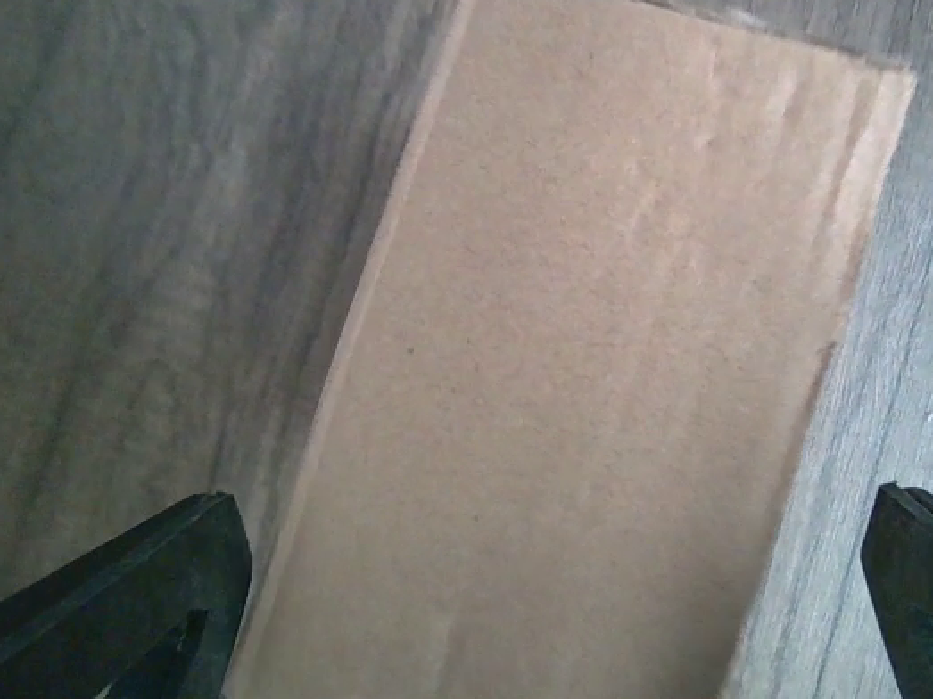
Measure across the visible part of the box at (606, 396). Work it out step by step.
Actual size: about 5.9 cm
Edges: (351, 313), (796, 458)
Apparent size = sqrt((796 - 351)^2 + (458 - 313)^2) = 468 px
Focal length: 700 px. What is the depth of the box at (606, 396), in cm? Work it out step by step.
Depth = focal length * actual size / apparent size = 700 * 5.9 / 468 = 8.8 cm
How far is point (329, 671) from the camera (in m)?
0.088
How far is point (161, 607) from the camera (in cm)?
7.6
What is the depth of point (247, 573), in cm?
9.7
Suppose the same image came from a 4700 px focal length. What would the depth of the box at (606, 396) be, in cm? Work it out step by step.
Depth = focal length * actual size / apparent size = 4700 * 5.9 / 468 = 59.3 cm
